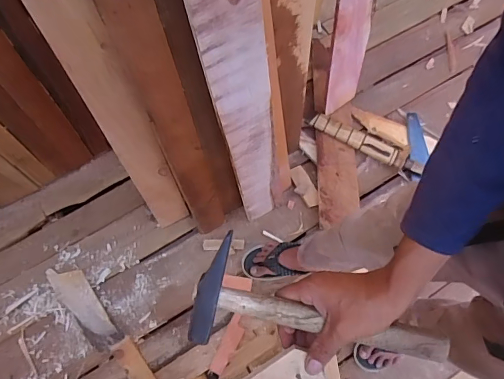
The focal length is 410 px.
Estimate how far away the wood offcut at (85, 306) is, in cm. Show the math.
Edges: (46, 271), (117, 332)
True size across the view ≈ 26.4 cm
Apparent size = √((117 - 46)² + (332 - 271)²) = 94 px
Depth = focal length · true size / apparent size = 410 · 26.4 / 94 = 115.1 cm
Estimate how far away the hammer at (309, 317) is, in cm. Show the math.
Edges: (218, 249), (444, 362)
True size across the view ≈ 25.1 cm
Apparent size = √((444 - 218)² + (362 - 249)²) = 253 px
Depth = focal length · true size / apparent size = 410 · 25.1 / 253 = 40.7 cm
